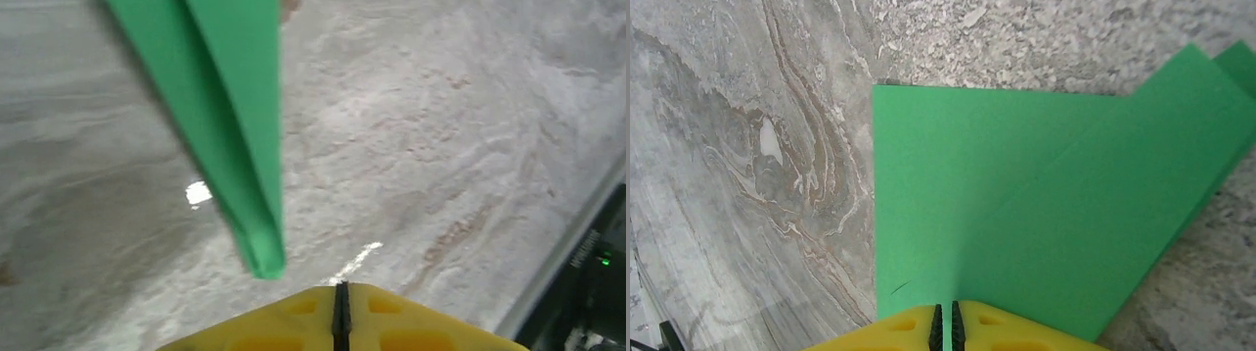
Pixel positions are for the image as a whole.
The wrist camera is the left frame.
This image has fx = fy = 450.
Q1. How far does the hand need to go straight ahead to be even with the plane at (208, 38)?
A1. 2.5cm

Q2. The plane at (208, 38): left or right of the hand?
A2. Left

